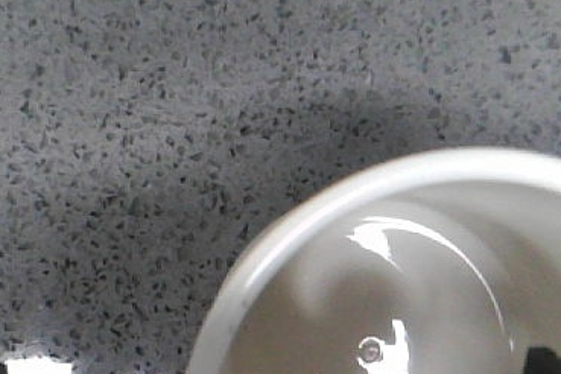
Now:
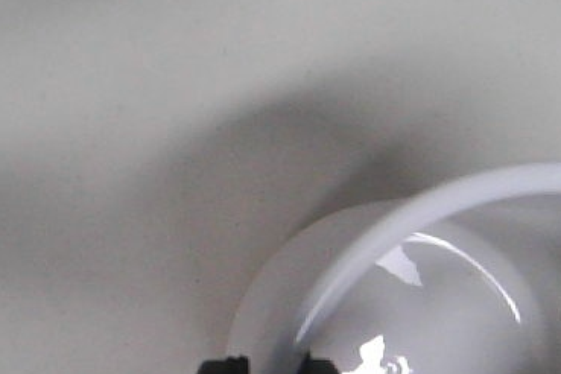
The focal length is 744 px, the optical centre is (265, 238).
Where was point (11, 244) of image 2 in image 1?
out of view
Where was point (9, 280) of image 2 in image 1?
out of view
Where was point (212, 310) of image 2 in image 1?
out of view
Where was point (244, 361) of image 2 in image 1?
on the gripper
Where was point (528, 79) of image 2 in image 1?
out of view
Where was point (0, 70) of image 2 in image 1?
out of view
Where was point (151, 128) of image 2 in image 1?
out of view
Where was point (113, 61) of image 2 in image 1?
out of view
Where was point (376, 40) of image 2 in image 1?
out of view
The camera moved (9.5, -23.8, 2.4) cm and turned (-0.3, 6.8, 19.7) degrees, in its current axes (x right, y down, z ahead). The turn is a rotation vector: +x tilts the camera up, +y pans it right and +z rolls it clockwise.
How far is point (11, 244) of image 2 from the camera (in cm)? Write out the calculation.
In image 1: out of view, so can't triangulate
Depth by eye: about 18.3 cm
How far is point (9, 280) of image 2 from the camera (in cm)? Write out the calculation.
In image 1: out of view, so can't triangulate
Depth by eye: about 18.3 cm
